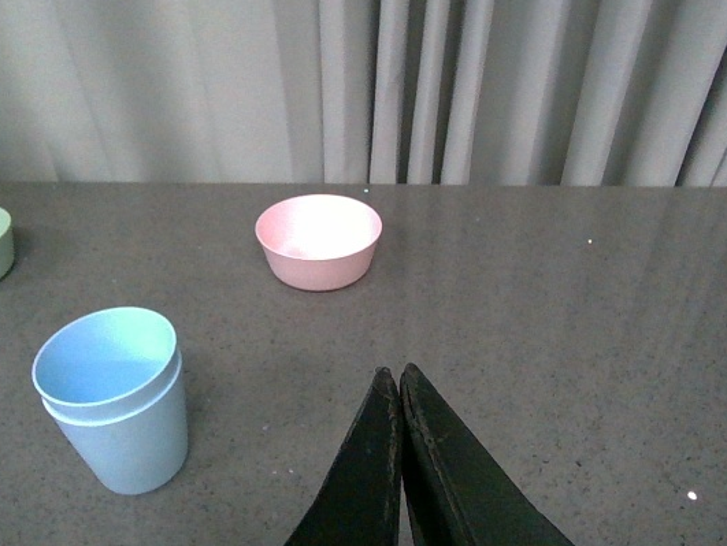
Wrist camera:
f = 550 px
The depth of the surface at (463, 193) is 0.667 m.
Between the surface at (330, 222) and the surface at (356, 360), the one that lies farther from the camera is the surface at (330, 222).
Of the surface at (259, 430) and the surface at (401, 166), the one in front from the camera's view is the surface at (259, 430).
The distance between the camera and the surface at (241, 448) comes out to 0.359 m.
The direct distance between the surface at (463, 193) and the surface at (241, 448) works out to 0.425 m.
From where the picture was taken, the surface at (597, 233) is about 0.595 m away.
